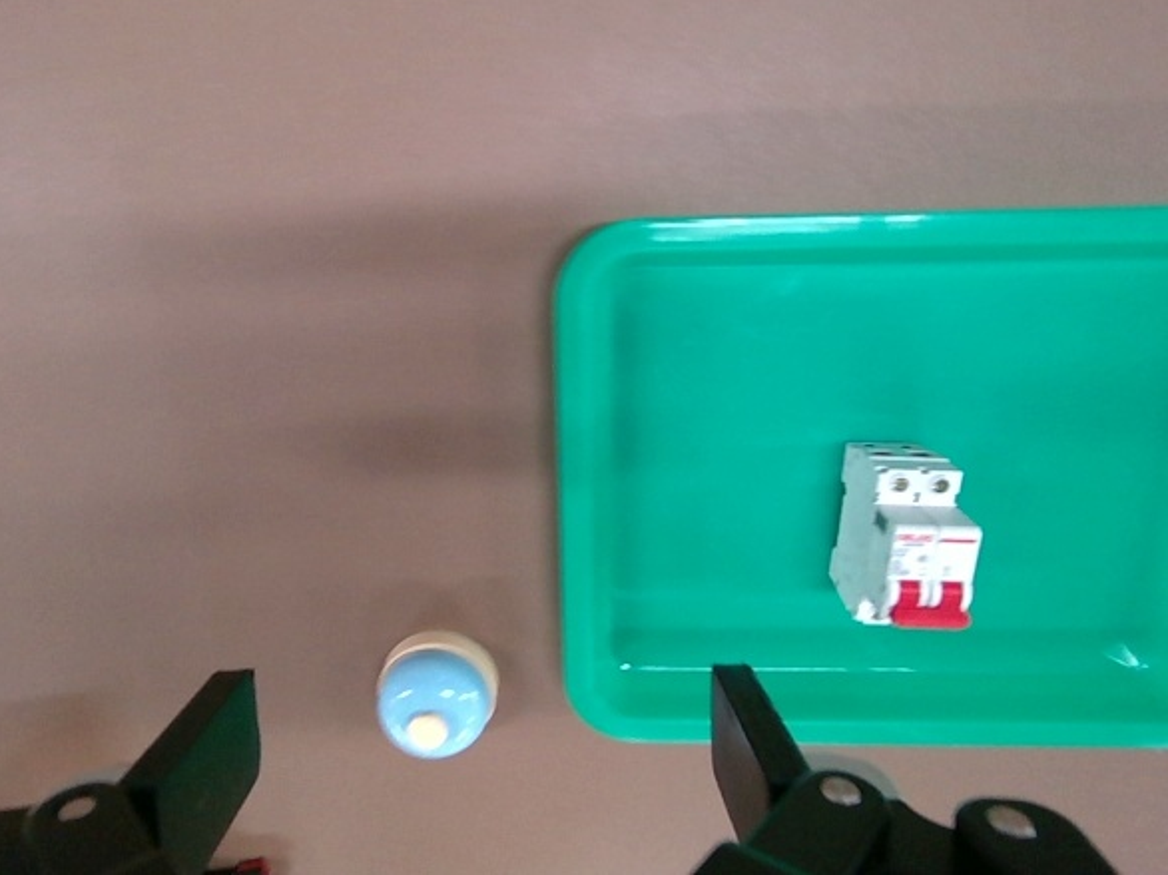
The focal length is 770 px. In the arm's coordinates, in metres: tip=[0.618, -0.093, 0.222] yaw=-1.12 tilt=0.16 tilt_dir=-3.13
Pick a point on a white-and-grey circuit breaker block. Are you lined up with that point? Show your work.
White-and-grey circuit breaker block: at (907, 537)
Where the gripper would land: (539, 401)
Offset right in the picture ~ 0.159 m
Offset up in the picture ~ -0.043 m
Picture right, in the arm's axes = (cos(yaw), sin(yaw)) = (cos(-1.12), sin(-1.12)) = (0.436, -0.900)
Picture up, in the arm's axes = (-sin(yaw), cos(yaw)) = (0.900, 0.436)
Move = offset right * picture right + offset up * picture up = 0.159 * (0.436, -0.900) + (-0.043) * (0.900, 0.436) = (0.031, -0.162) m
New position = tip + move = (0.618, -0.093) + (0.031, -0.162) = (0.649, -0.255) m
Length of the move = sqrt(0.031**2 + (-0.162)**2) = 0.165 m
Lined up (within 0.02 m)? 0.165 >= 0.02, so no
